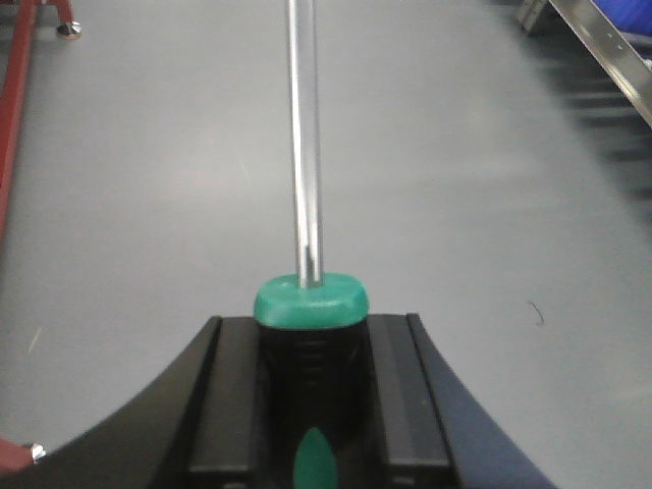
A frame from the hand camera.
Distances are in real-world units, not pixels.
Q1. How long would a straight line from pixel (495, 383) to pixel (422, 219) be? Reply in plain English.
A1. The vector from pixel (495, 383) to pixel (422, 219) has a length of 0.50 m.

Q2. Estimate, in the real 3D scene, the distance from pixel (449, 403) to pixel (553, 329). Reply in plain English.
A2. The distance from pixel (449, 403) to pixel (553, 329) is 1.42 m.

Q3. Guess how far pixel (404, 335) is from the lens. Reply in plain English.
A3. The camera is separated from pixel (404, 335) by 0.10 m.

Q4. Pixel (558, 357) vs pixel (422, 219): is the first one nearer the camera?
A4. yes

